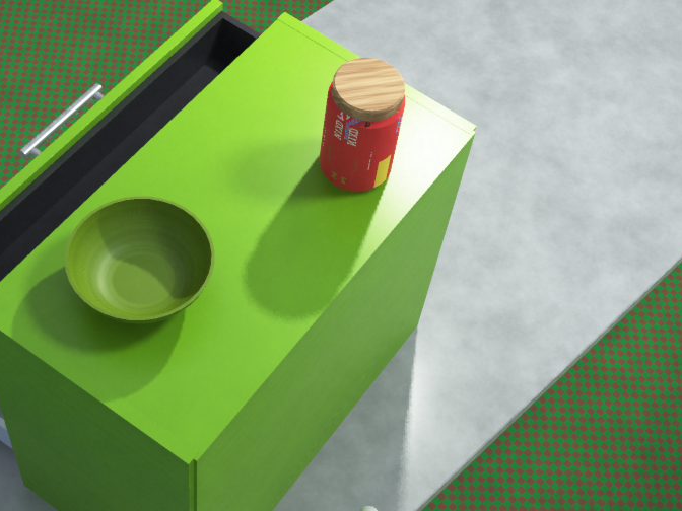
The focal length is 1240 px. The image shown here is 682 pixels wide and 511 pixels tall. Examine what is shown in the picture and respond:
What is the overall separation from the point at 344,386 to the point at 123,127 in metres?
0.39

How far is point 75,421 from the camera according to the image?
118.2 cm

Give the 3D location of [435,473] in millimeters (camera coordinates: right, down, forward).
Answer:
(118, 271, 1540)

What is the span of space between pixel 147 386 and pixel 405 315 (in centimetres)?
49.8

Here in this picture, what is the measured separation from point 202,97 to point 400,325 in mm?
417

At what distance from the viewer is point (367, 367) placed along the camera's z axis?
1513mm

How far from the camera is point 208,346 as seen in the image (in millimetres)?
1138

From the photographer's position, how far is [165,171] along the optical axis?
4.062 ft

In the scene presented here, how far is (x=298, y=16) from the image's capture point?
2.79 meters

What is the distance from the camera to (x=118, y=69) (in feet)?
8.70

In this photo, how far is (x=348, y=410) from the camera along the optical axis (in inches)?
61.37

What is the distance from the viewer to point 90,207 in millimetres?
1207

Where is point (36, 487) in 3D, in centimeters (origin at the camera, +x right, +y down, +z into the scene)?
(-35.4, 26.9, 145.4)

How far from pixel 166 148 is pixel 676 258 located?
2.711 feet

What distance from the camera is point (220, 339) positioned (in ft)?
3.75

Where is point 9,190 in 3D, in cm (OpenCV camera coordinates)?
(-32.5, -6.4, 122.7)

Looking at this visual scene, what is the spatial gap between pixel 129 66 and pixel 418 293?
52.47 inches

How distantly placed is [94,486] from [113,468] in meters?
0.10
